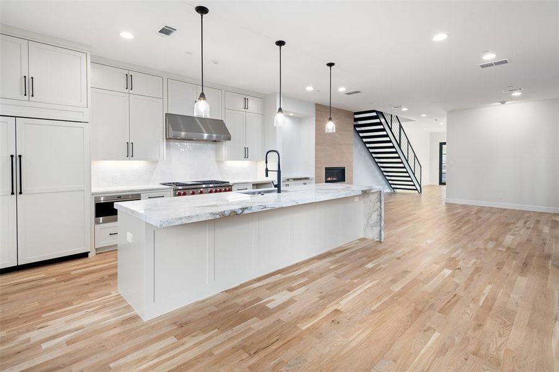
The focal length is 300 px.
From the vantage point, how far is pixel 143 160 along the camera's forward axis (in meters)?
4.97

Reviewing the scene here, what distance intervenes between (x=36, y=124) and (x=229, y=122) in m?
3.09

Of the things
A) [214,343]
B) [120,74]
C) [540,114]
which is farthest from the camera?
[540,114]

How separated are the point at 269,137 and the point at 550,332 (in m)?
5.28

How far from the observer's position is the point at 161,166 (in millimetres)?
5285

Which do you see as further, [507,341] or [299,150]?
[299,150]

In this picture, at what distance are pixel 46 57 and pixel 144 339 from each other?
3.54 meters

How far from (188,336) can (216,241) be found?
0.84 metres

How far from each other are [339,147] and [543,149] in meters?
4.93

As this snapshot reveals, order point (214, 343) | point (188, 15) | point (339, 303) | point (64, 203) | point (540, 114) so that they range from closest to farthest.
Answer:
1. point (214, 343)
2. point (339, 303)
3. point (188, 15)
4. point (64, 203)
5. point (540, 114)

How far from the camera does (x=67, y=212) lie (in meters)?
3.78

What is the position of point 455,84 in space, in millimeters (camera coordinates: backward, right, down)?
(-5672, 3375, -1955)

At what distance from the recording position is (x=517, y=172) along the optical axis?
7656mm

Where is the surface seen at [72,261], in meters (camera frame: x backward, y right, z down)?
(-3.80, -2.65, 0.97)

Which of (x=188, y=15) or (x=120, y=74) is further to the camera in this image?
(x=120, y=74)

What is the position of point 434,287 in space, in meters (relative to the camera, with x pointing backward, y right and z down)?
(-2.95, 1.55, 1.02)

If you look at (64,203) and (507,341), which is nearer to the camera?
(507,341)

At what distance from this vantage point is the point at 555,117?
7094mm

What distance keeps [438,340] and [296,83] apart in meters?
4.75

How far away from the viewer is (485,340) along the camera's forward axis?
6.86 ft

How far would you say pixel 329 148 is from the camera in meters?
8.00

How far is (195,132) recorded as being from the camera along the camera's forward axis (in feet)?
16.5

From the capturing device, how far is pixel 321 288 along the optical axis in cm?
293
